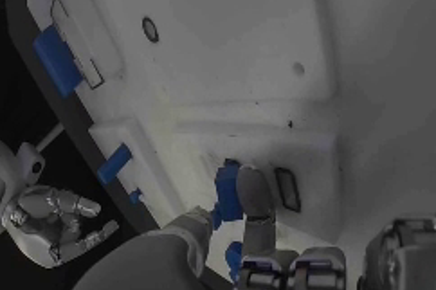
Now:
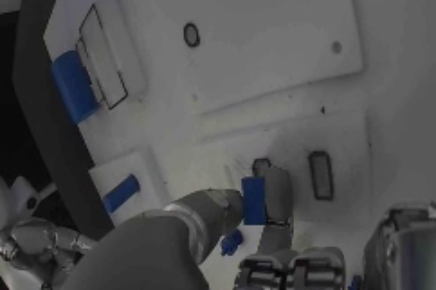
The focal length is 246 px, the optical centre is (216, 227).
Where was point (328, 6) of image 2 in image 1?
[289, 18]
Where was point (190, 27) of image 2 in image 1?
[147, 22]
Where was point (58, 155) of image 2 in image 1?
[61, 106]
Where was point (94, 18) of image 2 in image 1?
[59, 7]
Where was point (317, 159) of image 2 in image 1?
[283, 175]
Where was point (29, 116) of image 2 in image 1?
[30, 69]
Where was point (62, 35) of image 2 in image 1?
[42, 4]
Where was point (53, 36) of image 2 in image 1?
[34, 6]
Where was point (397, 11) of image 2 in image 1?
[383, 28]
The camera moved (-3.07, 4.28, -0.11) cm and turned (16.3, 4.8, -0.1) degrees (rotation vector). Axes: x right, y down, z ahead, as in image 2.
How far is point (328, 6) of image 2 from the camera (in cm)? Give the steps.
Match in image 1: (289, 18)
Lens distortion: too large to triangulate
Depth by eye ≈ 8.3 cm
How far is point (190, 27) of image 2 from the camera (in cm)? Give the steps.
Match in image 1: (147, 22)
Lens distortion: too large to triangulate
Depth by eye ≈ 13.0 cm
